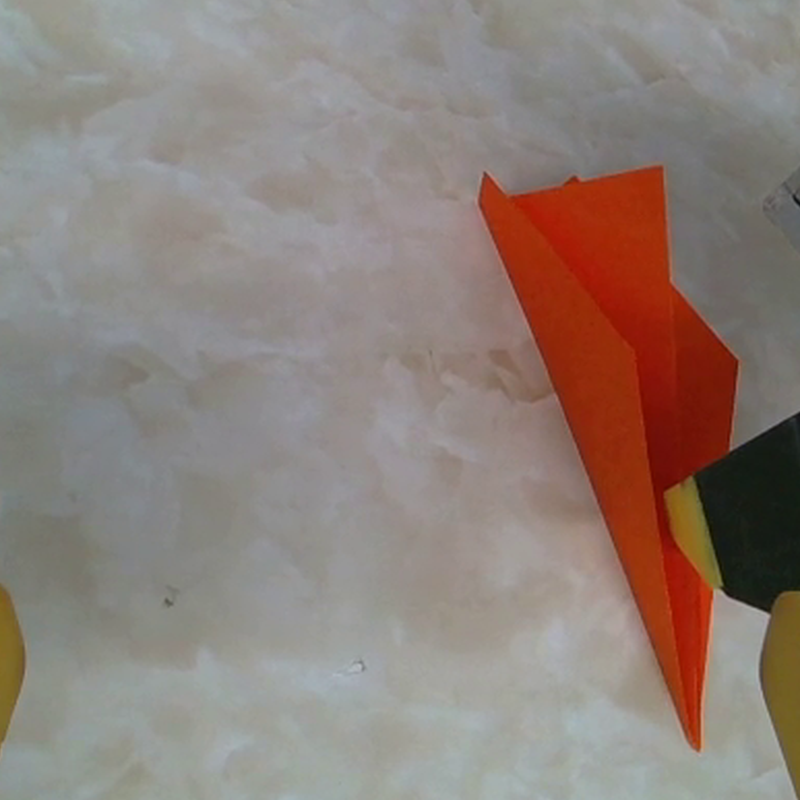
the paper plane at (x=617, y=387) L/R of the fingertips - Right.
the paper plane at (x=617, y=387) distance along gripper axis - 6.6 in.
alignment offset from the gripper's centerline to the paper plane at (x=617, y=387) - 3.0 in to the right, 2.5 in down.
